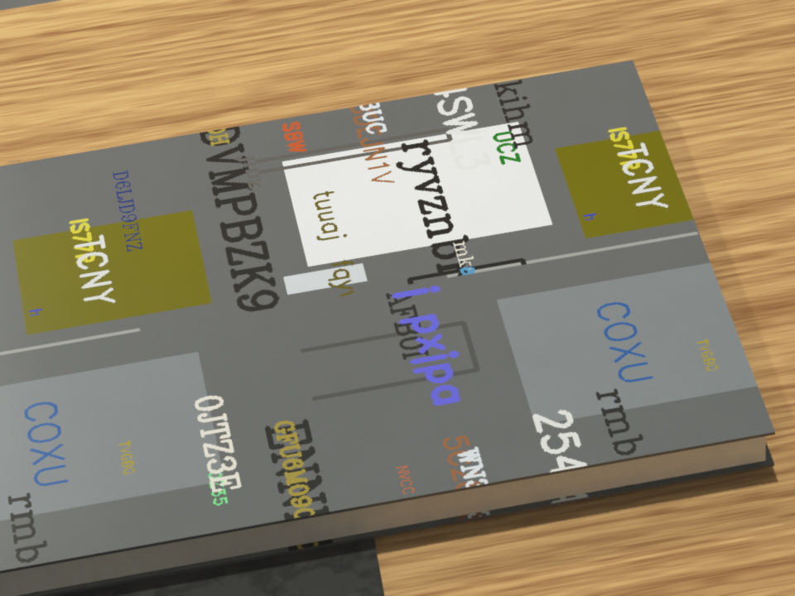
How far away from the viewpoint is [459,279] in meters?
0.890

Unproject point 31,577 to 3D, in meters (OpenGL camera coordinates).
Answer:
(-0.094, -0.071, -0.828)

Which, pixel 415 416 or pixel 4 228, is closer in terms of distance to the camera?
pixel 415 416

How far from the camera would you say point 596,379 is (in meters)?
0.858

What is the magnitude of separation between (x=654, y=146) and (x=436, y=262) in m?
0.077

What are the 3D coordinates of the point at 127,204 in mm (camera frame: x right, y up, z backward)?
(-77, 26, -921)

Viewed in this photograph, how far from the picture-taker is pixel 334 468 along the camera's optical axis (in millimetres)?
841

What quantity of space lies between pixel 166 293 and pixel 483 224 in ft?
0.297

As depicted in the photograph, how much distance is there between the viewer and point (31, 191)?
927mm

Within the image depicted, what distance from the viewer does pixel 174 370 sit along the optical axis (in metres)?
0.871

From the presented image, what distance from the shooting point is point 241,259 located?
2.956ft

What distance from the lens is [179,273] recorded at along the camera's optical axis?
898 millimetres

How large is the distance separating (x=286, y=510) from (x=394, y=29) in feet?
0.704

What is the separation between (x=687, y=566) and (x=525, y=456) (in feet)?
0.167

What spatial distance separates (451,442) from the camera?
845 millimetres

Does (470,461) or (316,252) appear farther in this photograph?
(316,252)

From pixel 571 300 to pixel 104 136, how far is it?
0.546 ft

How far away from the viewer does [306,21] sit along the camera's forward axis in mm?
999

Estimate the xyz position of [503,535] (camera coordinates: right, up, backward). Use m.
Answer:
(0.028, -0.062, -0.840)
